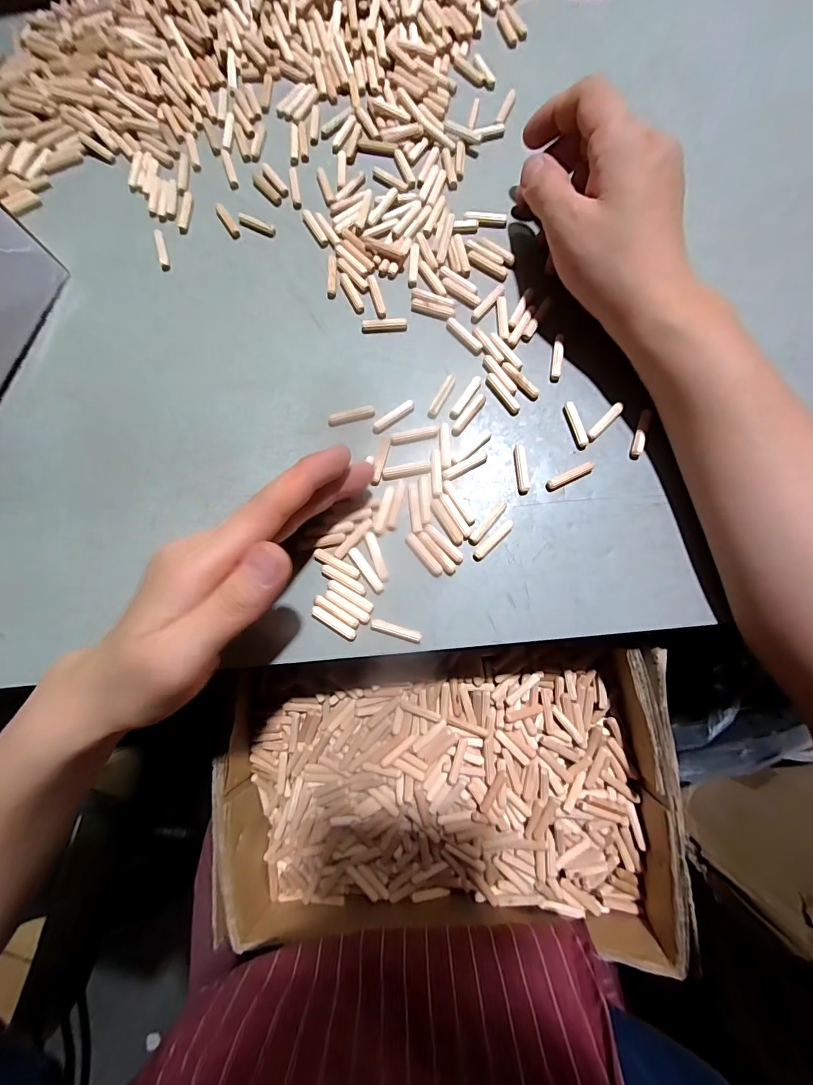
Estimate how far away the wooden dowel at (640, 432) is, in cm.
25.1
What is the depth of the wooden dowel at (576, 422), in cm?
25.7
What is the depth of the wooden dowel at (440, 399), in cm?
26.3
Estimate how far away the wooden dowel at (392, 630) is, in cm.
24.0
